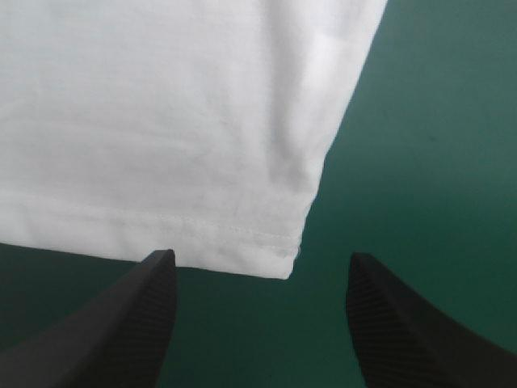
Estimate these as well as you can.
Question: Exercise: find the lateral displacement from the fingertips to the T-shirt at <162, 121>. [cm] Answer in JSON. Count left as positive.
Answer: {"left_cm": 3.8}

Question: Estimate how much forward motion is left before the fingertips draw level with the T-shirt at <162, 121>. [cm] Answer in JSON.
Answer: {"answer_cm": 4.6}

